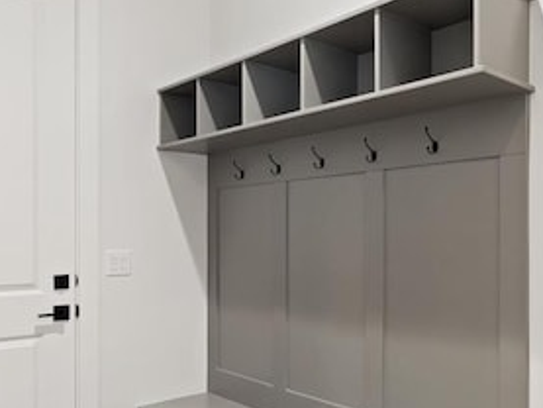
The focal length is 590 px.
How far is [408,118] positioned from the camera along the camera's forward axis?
214 centimetres

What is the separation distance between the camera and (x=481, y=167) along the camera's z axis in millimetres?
1931

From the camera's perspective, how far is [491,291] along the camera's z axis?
1879 mm

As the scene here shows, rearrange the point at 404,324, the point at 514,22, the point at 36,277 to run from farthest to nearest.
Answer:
the point at 36,277 > the point at 404,324 > the point at 514,22

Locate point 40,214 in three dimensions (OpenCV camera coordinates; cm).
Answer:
(-99, 5, 264)

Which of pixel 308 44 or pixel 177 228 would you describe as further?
pixel 177 228

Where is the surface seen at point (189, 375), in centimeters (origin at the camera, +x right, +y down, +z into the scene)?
(-41, 89, 307)

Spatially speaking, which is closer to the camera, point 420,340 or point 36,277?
point 420,340

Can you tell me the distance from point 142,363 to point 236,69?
1.47m

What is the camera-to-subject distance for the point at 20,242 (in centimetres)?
259

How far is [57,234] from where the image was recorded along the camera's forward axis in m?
2.69

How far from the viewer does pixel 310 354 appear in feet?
8.24

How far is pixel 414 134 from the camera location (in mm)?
2125

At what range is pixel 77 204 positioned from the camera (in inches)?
108

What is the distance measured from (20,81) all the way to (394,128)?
160 centimetres

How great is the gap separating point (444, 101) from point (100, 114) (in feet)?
5.36

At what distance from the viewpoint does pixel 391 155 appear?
221 centimetres

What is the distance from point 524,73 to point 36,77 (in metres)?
2.00

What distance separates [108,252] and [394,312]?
1.39 meters

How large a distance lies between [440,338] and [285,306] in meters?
0.83

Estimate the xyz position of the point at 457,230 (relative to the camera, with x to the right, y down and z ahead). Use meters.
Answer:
(0.65, 0.09, 1.98)

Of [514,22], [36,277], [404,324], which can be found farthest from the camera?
[36,277]

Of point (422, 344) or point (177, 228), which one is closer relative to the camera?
point (422, 344)
